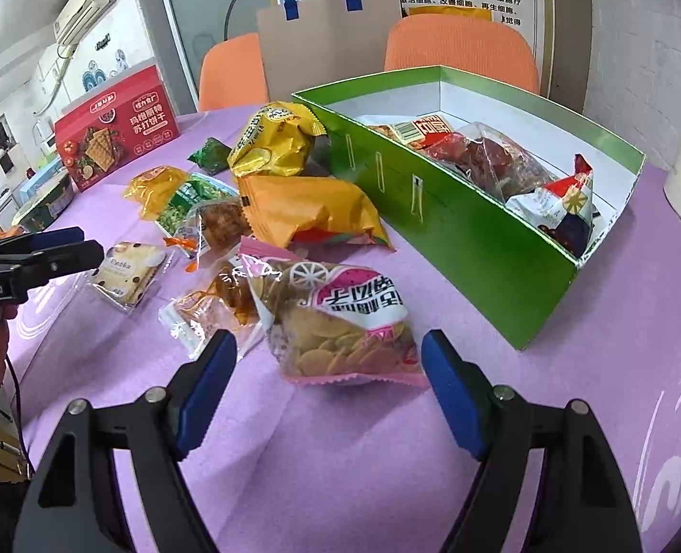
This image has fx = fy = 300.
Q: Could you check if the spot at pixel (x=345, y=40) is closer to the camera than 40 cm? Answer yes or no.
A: no
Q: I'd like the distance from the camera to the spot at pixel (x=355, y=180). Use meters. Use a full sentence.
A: From the lens, the spot at pixel (x=355, y=180) is about 0.219 m away.
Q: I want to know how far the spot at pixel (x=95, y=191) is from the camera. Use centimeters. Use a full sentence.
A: The spot at pixel (x=95, y=191) sits 35.5 cm from the camera.
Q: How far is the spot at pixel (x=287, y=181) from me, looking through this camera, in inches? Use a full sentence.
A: The distance between the lens and the spot at pixel (x=287, y=181) is 7.1 in.
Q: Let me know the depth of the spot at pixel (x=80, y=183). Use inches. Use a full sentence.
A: The depth of the spot at pixel (x=80, y=183) is 14.2 in.
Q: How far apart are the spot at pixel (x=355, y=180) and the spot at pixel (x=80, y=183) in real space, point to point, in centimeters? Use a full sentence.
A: Going straight from the spot at pixel (x=355, y=180) to the spot at pixel (x=80, y=183) covers 51.6 cm.
